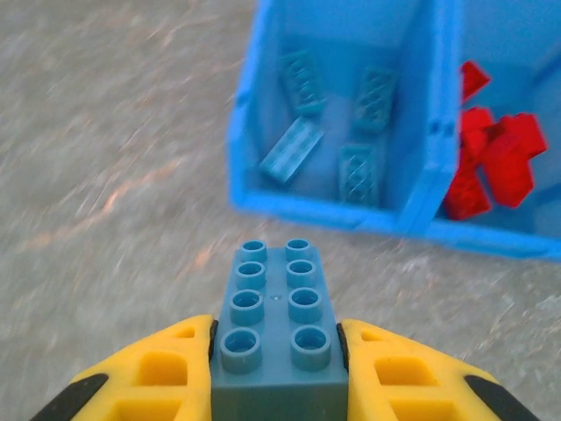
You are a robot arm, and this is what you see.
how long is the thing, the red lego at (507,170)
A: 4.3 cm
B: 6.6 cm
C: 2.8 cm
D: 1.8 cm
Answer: B
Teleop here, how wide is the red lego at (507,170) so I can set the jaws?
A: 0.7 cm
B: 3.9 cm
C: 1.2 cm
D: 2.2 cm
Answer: B
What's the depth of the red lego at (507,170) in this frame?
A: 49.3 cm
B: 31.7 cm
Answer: B
